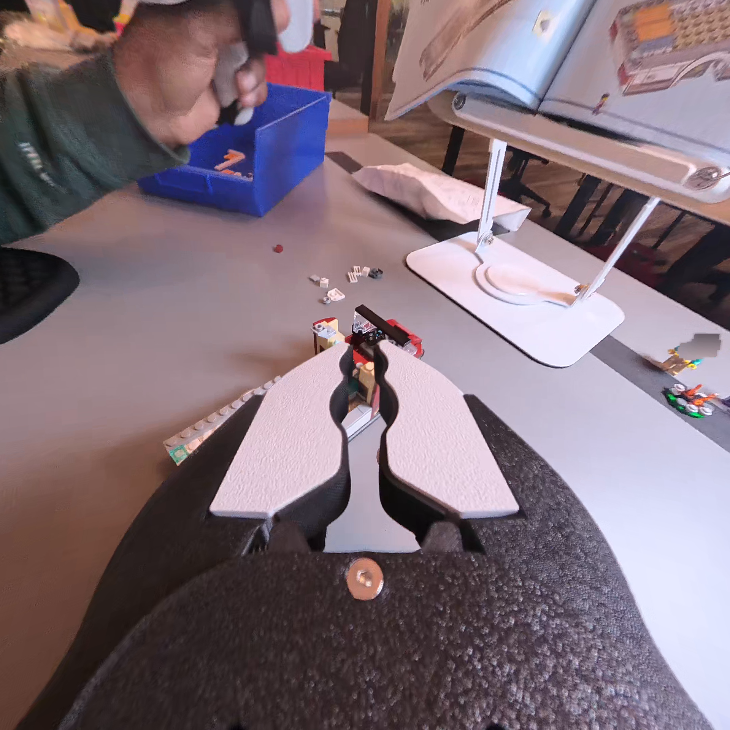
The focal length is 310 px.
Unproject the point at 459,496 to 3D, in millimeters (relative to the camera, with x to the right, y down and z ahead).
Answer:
(21, 29, 66)

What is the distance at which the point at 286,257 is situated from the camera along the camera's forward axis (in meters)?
0.369

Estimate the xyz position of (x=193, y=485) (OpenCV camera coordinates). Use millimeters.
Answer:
(-38, 27, 68)

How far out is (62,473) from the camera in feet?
0.621

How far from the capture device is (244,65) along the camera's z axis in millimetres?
235

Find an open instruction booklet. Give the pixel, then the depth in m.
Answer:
[553,47], 0.208 m

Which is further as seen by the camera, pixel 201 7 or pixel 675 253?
pixel 675 253

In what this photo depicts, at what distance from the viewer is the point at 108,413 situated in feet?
0.712

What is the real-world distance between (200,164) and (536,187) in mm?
3310

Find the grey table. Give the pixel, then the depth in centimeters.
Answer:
(158, 316), 28.5 centimeters

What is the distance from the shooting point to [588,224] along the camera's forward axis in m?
2.219

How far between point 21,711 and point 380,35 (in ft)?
13.665

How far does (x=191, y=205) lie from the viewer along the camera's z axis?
1.414 feet

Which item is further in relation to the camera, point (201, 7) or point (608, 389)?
point (608, 389)

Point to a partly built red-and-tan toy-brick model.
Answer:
[355, 351]

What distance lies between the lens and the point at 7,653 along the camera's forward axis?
138 millimetres

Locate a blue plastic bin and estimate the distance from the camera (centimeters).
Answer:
[276,158], 40.8 centimeters

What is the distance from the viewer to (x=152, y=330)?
0.893ft

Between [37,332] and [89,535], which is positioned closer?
[89,535]

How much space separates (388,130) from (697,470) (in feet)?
14.670

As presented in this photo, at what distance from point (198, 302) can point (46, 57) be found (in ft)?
4.039

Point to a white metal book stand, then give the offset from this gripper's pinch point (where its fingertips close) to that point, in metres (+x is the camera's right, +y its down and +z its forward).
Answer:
[513, 300], offset (0.166, -0.064, 0.198)
